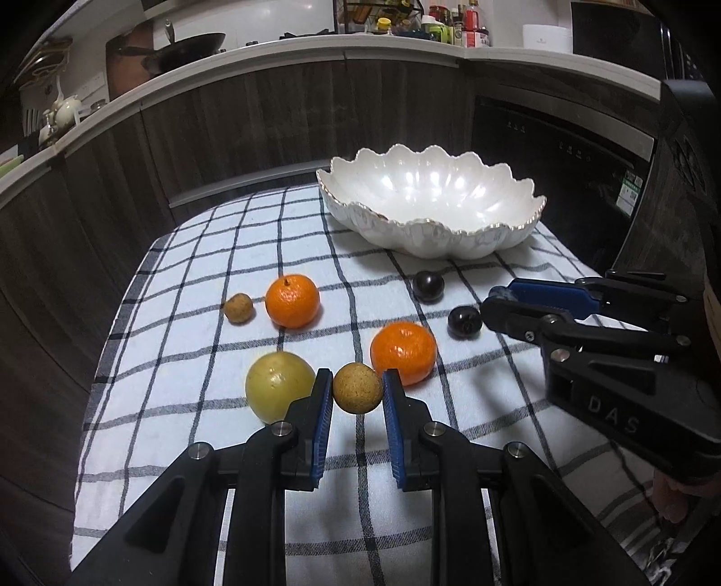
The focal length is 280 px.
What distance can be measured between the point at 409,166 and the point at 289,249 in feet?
0.803

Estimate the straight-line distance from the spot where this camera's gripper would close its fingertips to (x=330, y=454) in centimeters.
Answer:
6.3

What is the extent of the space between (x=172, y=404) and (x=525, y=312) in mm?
245

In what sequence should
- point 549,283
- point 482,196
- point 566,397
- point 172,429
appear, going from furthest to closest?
point 482,196 > point 172,429 > point 549,283 > point 566,397

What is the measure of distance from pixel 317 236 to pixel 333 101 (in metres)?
0.563

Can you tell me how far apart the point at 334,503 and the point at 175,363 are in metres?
0.174

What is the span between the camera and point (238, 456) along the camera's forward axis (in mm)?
66

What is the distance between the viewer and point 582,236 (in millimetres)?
453

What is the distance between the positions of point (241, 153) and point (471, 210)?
64.9 cm

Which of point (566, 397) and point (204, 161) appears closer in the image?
point (566, 397)

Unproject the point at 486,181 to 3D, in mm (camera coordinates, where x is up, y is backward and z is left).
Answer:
(190, -355, -197)

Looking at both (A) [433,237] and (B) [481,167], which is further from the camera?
(B) [481,167]

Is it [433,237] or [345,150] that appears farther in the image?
[345,150]

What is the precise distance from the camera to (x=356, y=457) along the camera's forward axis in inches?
5.99

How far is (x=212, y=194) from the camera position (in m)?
0.711

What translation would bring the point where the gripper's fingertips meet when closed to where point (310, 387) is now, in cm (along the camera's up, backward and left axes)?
(-1.3, -2.7, 2.7)

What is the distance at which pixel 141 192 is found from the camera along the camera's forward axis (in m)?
0.610

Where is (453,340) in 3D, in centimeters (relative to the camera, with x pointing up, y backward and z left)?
(-2.7, -21.3, -7.8)

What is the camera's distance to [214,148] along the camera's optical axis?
61.4 cm

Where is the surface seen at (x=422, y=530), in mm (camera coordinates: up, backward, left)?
(-125, -115, -36)

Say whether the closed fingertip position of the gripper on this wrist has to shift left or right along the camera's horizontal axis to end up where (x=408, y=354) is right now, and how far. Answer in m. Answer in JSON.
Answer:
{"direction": "right", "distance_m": 0.033}

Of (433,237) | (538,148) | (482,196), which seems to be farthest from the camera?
(538,148)

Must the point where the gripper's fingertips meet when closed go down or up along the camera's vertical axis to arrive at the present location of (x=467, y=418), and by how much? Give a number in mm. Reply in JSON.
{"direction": "down", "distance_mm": 40}

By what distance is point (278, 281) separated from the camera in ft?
0.727

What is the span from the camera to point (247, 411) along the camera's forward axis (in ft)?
0.576

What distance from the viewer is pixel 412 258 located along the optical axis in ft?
0.957

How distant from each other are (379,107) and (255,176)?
1.373 feet
